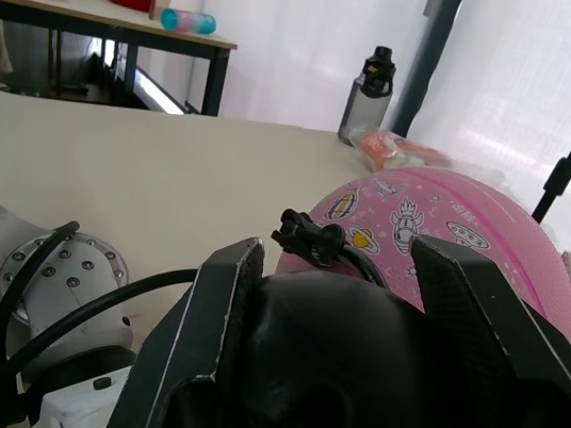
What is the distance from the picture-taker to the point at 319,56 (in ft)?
4.519

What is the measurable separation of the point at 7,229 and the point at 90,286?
5.1cm

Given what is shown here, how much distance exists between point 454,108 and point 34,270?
98.9 cm

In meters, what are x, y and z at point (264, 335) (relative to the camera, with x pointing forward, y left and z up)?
(0.067, 0.003, -0.020)

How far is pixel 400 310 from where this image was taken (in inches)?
2.91

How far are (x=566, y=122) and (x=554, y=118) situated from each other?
0.025 metres

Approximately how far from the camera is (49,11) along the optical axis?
119.7cm

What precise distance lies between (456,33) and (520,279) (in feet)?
3.209

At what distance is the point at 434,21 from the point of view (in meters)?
0.997

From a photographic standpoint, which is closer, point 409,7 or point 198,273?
point 198,273

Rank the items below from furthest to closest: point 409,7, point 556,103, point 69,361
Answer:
point 409,7 > point 556,103 > point 69,361

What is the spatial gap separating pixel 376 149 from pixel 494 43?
1.415 ft

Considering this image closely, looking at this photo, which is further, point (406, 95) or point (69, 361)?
point (406, 95)

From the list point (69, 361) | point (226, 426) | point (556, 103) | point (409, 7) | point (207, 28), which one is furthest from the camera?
point (207, 28)

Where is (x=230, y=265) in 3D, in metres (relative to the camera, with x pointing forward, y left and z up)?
(0.076, 0.010, -0.010)

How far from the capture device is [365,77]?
2.856 ft

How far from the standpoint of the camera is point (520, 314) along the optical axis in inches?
2.44

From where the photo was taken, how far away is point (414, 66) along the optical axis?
3.446ft

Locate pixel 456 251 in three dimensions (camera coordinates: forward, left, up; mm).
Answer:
(79, -34, -7)

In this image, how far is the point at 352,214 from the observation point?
21.2cm

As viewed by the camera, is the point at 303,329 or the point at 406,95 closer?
the point at 303,329

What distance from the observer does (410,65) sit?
1.074 metres

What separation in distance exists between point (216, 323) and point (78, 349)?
0.536 feet
